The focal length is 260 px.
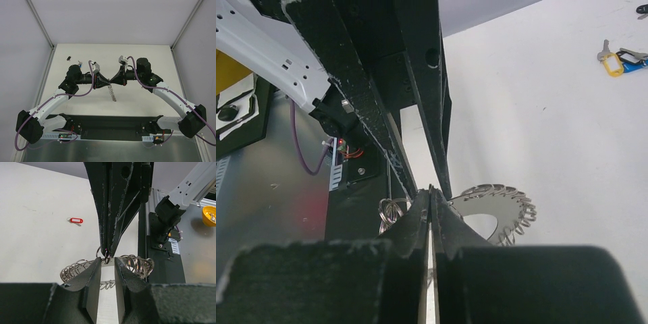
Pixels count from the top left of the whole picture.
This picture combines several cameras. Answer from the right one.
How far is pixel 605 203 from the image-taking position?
0.359 m

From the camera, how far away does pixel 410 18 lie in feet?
0.394

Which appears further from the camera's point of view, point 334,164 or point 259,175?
point 259,175

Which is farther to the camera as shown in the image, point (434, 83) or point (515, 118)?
point (515, 118)

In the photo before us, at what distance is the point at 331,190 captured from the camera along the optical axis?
20.58 inches

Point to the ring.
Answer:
[494,210]

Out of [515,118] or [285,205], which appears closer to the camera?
[515,118]

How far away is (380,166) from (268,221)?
27.0cm

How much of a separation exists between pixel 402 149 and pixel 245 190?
62.7 cm

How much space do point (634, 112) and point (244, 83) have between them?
100.1 cm

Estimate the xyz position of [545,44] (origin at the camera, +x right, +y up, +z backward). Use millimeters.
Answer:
(226, 241, -522)

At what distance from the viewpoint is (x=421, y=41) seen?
0.411 ft

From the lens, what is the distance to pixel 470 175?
1.461 ft

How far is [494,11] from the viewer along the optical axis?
668 mm

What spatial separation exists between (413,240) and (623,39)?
578mm

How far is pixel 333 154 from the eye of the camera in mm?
576

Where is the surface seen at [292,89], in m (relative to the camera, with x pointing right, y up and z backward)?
(-0.215, 0.117, -0.400)

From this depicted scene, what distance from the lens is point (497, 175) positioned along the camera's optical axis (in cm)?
42.9
